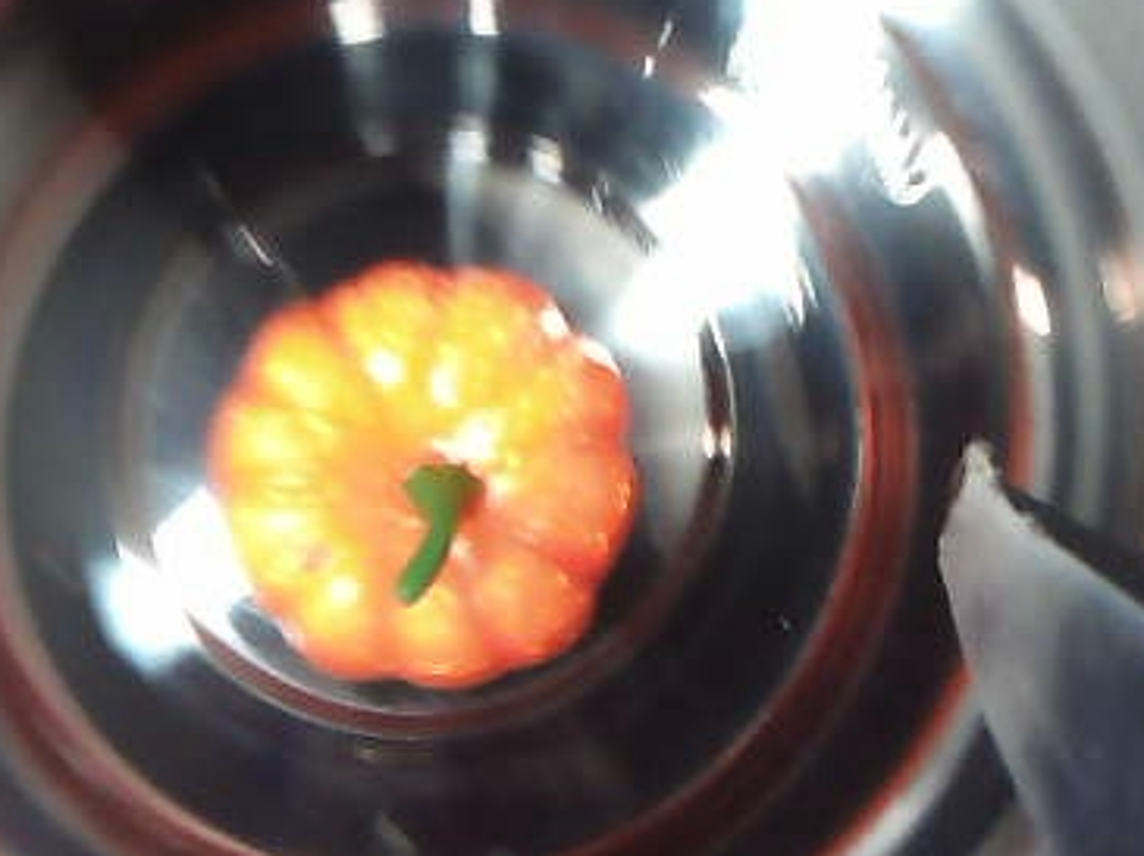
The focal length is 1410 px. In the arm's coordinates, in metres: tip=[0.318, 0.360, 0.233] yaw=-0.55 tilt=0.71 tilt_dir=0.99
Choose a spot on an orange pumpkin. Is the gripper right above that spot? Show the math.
Orange pumpkin: pixel (424, 471)
Where the gripper would land: (432, 596)
Gap right in the image ~ -0.002 m
Gap up in the image ~ 0.020 m
Image right, in the arm's axes = (cos(yaw), sin(yaw)) = (cos(-0.55), sin(-0.55)) = (0.853, -0.523)
Image up, in the arm's axes = (-sin(yaw), cos(yaw)) = (0.523, 0.853)
Move = gap right * image right + gap up * image up = -0.002 * (0.853, -0.523) + 0.020 * (0.523, 0.853) = (0.009, 0.018) m
New position = tip + move = (0.318, 0.360) + (0.009, 0.018) = (0.327, 0.378) m
Length of the move = sqrt(0.009**2 + 0.018**2) = 0.02012 m
Lined up (within 0.02 m)? 0.02012 >= 0.02, so no
